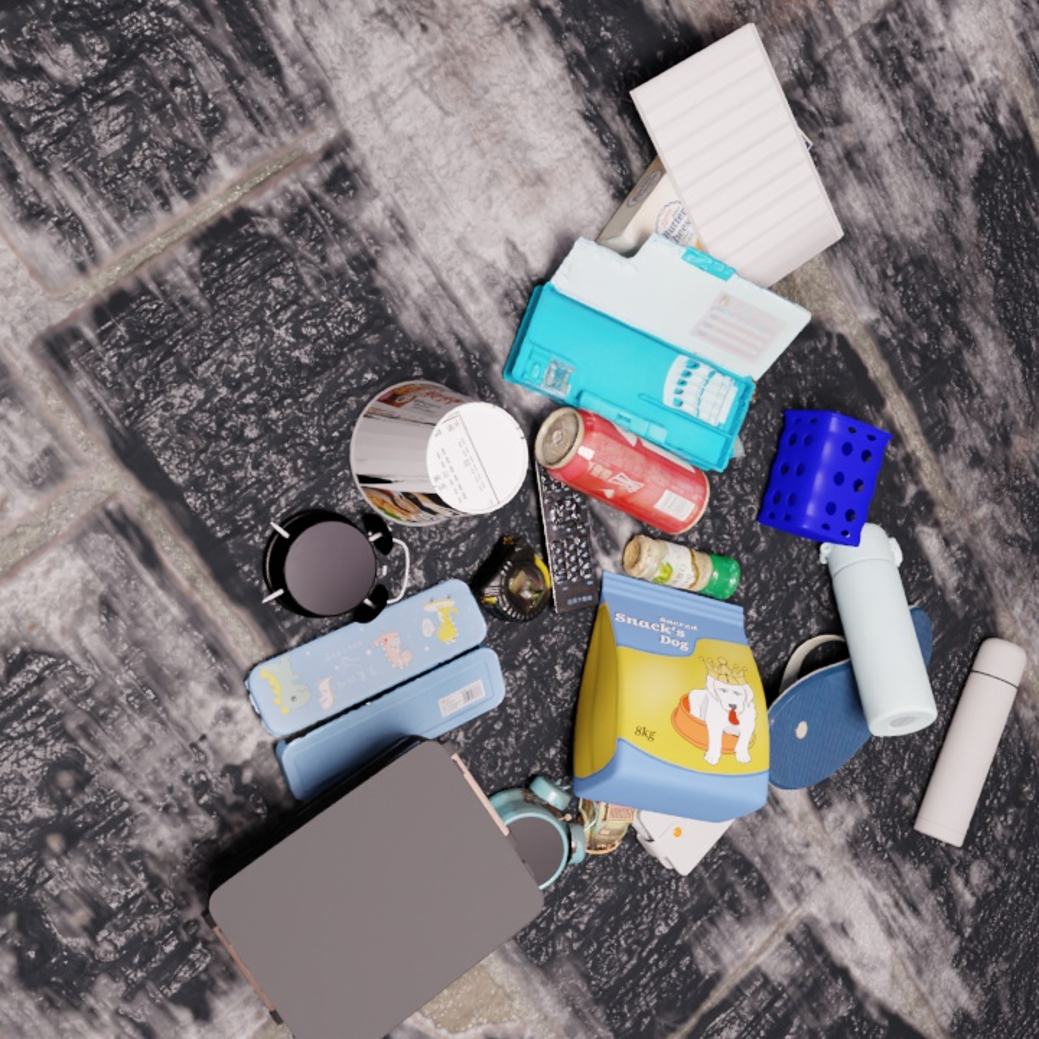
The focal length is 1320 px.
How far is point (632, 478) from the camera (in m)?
1.133
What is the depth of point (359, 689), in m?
1.091
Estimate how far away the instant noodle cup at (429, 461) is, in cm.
107.0
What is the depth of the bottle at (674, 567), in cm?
123.4
